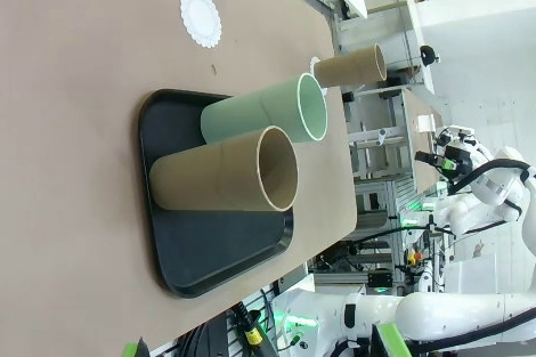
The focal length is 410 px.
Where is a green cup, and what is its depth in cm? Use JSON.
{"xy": [291, 105], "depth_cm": 47.7}
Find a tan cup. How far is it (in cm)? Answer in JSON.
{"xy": [245, 171], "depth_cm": 38.7}
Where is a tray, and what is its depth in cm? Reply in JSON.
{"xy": [202, 248], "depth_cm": 54.8}
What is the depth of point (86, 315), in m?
0.38
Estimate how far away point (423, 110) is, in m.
2.51
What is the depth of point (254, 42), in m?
0.72
